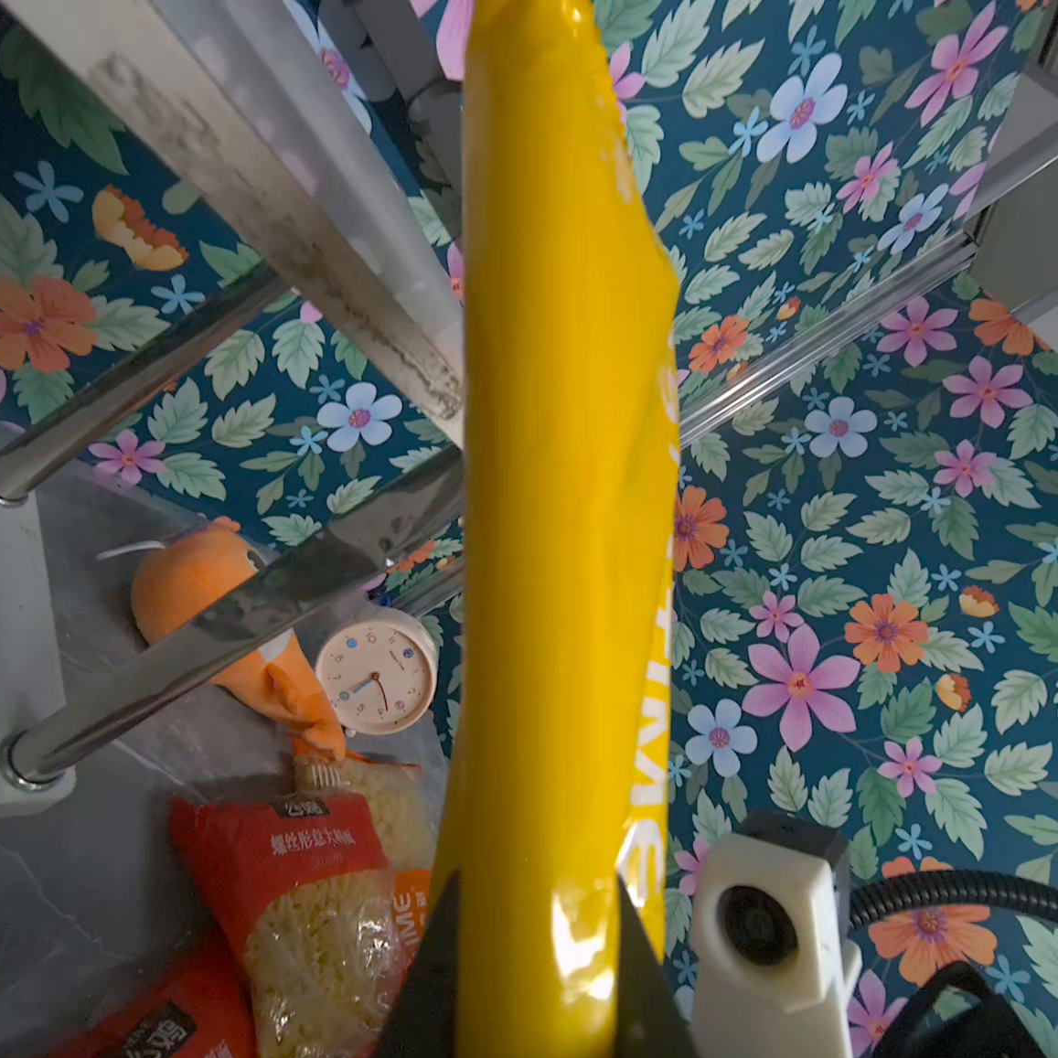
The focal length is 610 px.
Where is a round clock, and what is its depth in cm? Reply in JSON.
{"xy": [377, 657], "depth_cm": 63.6}
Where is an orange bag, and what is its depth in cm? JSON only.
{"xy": [176, 1045], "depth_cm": 31.1}
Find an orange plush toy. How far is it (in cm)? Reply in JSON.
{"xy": [200, 565], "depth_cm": 44.7}
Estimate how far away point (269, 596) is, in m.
0.274
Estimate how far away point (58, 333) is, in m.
0.454
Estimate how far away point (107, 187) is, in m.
0.399
